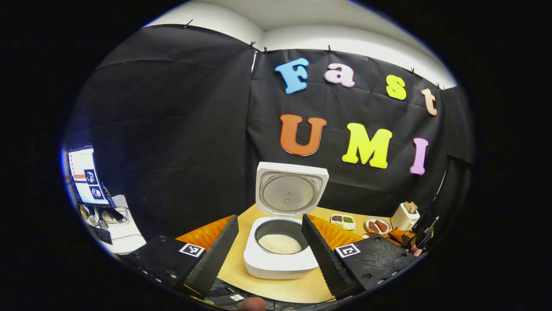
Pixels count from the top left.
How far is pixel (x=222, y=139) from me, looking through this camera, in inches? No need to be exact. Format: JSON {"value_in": 33}
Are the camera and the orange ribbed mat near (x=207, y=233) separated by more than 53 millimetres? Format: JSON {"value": true}
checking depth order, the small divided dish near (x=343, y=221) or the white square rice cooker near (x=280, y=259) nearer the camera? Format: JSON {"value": "white square rice cooker"}
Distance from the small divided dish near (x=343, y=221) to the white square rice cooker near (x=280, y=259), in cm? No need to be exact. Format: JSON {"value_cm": 50}
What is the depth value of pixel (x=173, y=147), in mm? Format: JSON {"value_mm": 598}
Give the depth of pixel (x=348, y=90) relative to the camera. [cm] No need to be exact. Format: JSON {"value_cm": 72}
